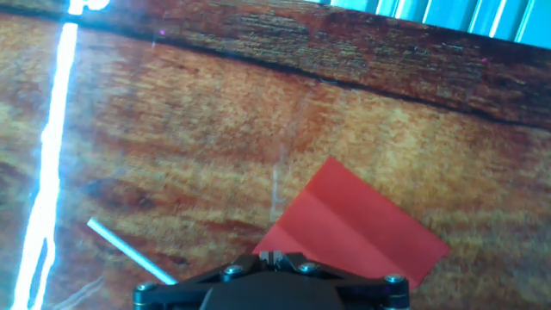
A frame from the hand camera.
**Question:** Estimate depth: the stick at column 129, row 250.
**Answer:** ~16.0 inches

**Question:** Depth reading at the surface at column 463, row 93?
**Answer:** ~13.3 inches

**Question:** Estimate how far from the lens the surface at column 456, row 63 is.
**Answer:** ~13.1 inches

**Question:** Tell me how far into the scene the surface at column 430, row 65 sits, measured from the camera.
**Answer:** ~13.3 inches

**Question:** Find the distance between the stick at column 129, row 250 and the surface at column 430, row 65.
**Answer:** ~13.5 inches

